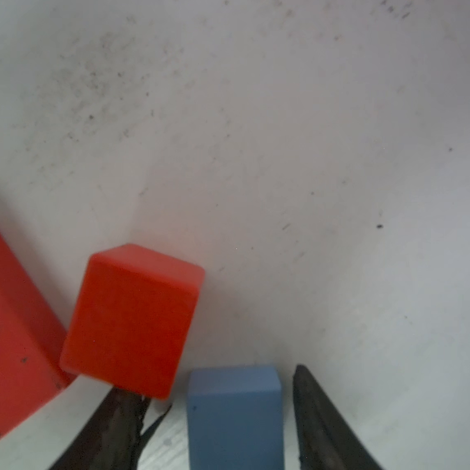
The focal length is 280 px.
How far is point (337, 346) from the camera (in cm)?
10.0
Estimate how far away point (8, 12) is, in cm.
9.3
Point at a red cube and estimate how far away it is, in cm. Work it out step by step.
Location: (139, 289)
Endpoints: (77, 301), (186, 333)
Size in pixels = sqrt((186 - 77)^2 + (333 - 301)^2) = 114 px
Physical size ≈ 3.0 cm
Depth = focal length * physical size / size in pixels = 280 * 3.0 / 114 = 7.4 cm
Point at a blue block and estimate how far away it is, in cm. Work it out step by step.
Location: (235, 407)
Endpoints: (187, 421), (282, 418)
Size in pixels = sqrt((282 - 187)^2 + (421 - 418)^2) = 95 px
Physical size ≈ 3.0 cm
Depth = focal length * physical size / size in pixels = 280 * 3.0 / 95 = 8.8 cm
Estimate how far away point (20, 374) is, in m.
0.09
